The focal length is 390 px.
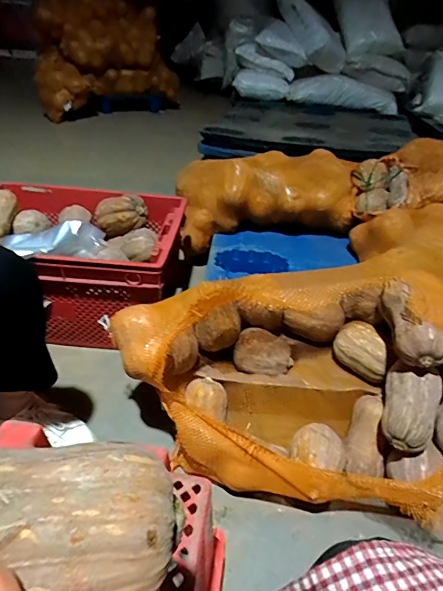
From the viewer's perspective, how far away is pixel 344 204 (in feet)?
4.781

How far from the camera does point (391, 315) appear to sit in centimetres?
75.9

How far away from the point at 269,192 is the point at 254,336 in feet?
2.126

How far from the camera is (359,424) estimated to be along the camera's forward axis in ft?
2.628

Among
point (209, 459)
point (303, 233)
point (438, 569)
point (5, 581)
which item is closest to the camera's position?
point (5, 581)

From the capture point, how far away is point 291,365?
0.896 meters

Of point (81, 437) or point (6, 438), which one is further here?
point (81, 437)

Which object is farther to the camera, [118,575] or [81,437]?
[81,437]

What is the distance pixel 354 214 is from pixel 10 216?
1.071 m

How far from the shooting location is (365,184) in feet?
4.492

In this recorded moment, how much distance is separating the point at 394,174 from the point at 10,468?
1.418 metres

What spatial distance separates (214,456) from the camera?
0.737 meters

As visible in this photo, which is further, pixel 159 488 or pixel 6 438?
pixel 6 438

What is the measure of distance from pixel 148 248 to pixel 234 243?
1.131ft

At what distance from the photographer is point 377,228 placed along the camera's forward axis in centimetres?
114.9

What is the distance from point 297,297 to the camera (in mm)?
787

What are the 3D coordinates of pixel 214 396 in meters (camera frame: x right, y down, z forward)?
(-0.014, 0.210, 0.810)

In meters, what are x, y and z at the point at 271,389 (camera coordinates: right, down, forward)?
(0.110, 0.205, 0.852)

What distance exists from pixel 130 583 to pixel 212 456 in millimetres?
580

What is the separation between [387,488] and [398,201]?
0.854 m

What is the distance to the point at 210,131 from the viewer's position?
2.352 metres

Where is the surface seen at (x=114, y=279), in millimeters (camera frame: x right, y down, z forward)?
(-259, -39, 949)

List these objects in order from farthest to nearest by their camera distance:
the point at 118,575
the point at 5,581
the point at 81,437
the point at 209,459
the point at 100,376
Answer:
the point at 100,376 > the point at 81,437 > the point at 209,459 > the point at 118,575 > the point at 5,581
